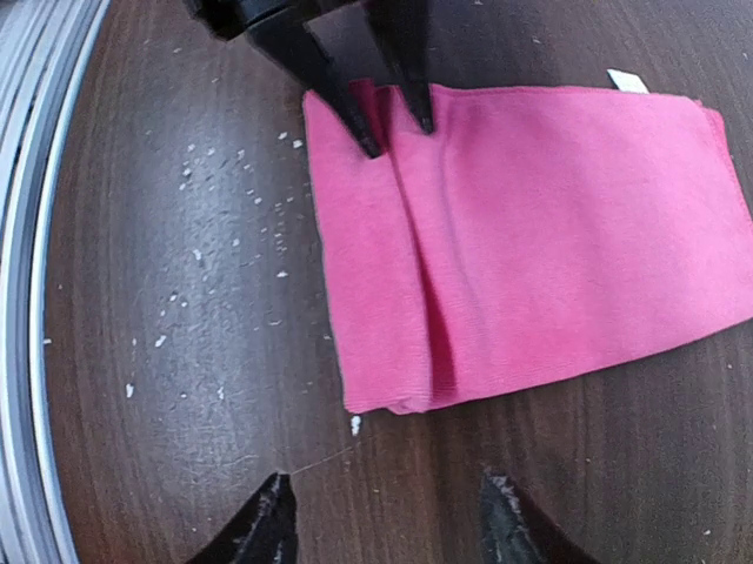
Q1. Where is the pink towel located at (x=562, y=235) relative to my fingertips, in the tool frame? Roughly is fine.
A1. Go 8 centimeters right, 4 centimeters up and 11 centimeters forward.

